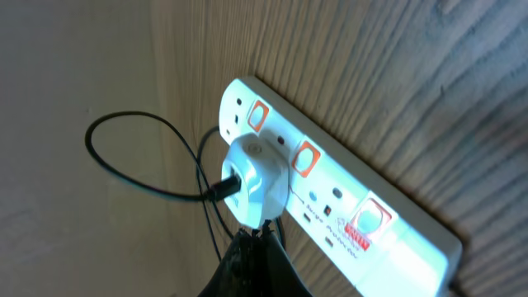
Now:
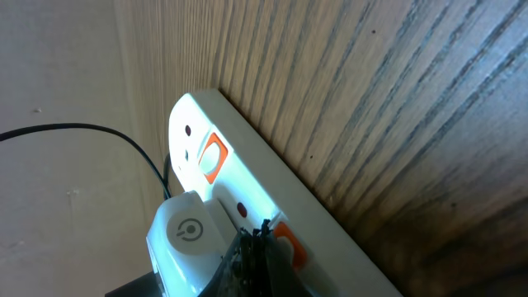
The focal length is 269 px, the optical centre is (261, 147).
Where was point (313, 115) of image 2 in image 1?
[319, 82]
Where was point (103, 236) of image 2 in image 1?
[131, 224]
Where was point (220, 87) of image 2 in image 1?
[256, 74]
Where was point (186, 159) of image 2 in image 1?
[236, 122]
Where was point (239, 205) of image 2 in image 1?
[279, 137]
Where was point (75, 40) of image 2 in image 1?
[121, 51]
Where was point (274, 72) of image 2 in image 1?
[295, 60]
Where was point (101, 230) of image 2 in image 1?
[129, 219]
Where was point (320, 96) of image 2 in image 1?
[322, 71]
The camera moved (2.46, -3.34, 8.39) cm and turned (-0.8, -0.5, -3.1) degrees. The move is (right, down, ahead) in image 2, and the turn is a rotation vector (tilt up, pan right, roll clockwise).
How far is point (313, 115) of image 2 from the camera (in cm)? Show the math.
Same point in image 1: (319, 82)
Lens distortion: small
Corrected for the turn = (319, 82) rotated by (0.8, 0.5, 3.1) degrees = (325, 81)
Disparity in y = 81 - 115 = -34 px
Pixels from centre = 81 - 147 = -66 px
Depth = (focal length · move down - pixels from centre · move ahead) / disparity = (269 · (-3.34) - (-66) · 8.39) / (-34) = (-898.46 - (-553.74)) / (-34) = -344.72 / (-34) = 10.1 cm
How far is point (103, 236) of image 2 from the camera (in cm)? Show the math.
Same point in image 1: (131, 224)
Lens distortion: small
Corrected for the turn = (131, 224) rotated by (0.8, 0.5, 3.1) degrees = (131, 213)
Disparity in x = 131 - 103 = 28 px
Pixels from centre = 131 - 261 = -130 px
Depth = (focal length · move right - pixels from centre · move ahead) / disparity = (269 · 2.46 - (-130) · 8.39) / 28 = (661.74 - (-1090.7)) / 28 = 1752.44 / 28 = 62.6 cm
